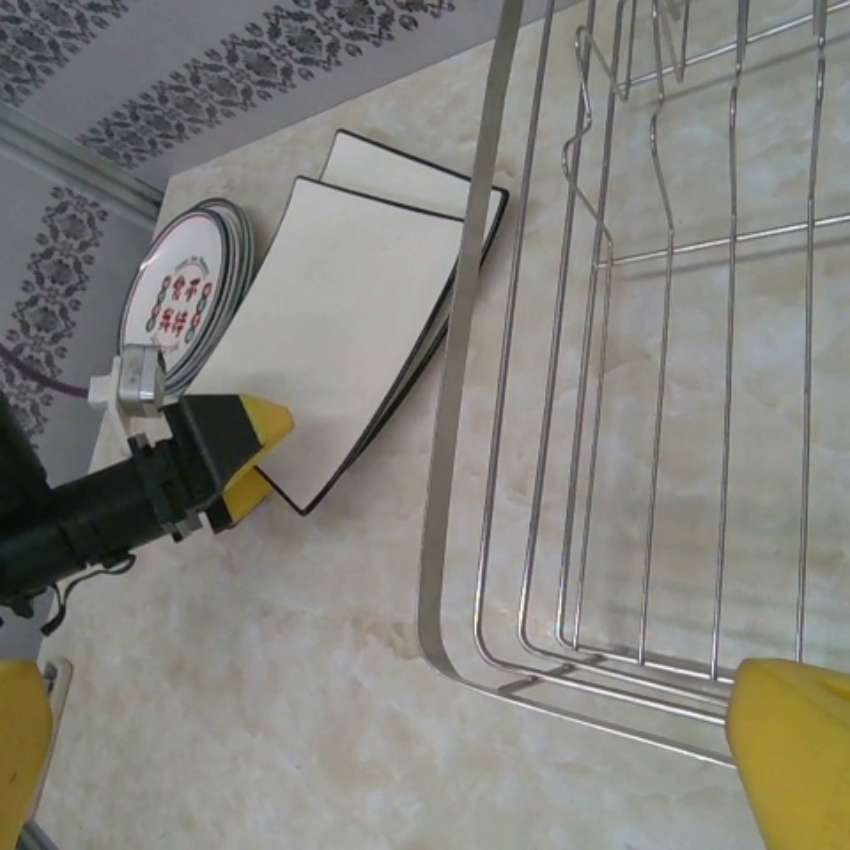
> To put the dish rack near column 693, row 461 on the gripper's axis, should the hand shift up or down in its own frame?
down
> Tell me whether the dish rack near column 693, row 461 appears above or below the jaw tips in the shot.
above
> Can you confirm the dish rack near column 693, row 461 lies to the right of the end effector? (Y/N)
Y
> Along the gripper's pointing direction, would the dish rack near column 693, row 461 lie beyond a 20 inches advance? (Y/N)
N
